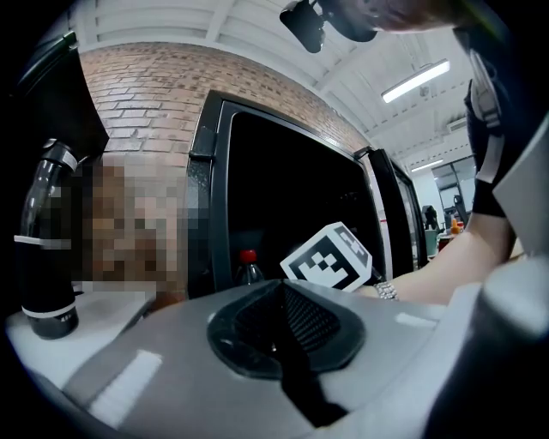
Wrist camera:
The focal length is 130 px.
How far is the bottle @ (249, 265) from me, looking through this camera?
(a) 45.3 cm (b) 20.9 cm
b
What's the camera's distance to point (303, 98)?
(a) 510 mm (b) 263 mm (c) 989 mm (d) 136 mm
c
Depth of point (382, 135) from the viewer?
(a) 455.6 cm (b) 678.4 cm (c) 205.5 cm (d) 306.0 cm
c
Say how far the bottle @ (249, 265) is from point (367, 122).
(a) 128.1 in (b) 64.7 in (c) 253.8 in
a
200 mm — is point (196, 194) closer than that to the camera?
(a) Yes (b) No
a
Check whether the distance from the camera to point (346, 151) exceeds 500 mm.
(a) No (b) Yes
a
